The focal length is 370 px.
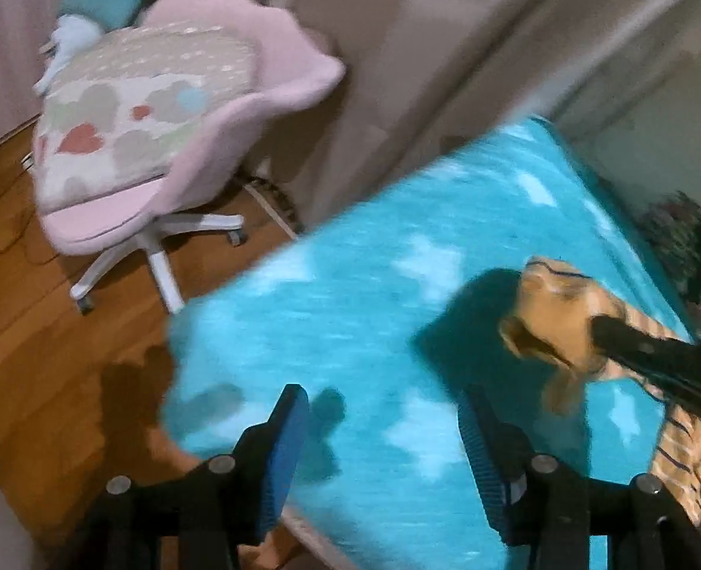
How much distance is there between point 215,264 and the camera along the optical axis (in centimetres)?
95.8

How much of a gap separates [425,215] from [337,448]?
0.578 ft

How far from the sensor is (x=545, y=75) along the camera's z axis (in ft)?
1.22

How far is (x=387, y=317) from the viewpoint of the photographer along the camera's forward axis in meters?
0.23

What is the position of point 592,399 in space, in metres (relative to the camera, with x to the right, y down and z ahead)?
(0.208, 0.099, 0.255)

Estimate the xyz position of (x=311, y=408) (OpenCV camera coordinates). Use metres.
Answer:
(-0.022, 0.066, 0.189)

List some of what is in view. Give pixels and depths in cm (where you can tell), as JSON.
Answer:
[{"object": "pink swivel chair", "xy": [208, 146], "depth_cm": 46.8}, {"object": "garment", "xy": [692, 457]}, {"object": "wooden floor", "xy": [19, 326]}]

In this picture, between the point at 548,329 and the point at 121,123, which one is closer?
the point at 548,329

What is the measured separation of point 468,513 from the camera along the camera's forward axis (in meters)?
0.19

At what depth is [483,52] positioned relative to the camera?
41.7cm

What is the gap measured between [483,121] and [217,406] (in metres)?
0.52

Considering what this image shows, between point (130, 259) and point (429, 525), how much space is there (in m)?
1.00

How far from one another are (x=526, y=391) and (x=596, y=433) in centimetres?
9.6

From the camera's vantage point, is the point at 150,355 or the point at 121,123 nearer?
the point at 121,123

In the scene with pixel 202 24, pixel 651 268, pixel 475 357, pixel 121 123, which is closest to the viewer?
pixel 475 357

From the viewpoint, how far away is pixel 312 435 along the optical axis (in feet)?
0.60

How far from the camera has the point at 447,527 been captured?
0.18 metres

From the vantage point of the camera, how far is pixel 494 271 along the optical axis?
269mm
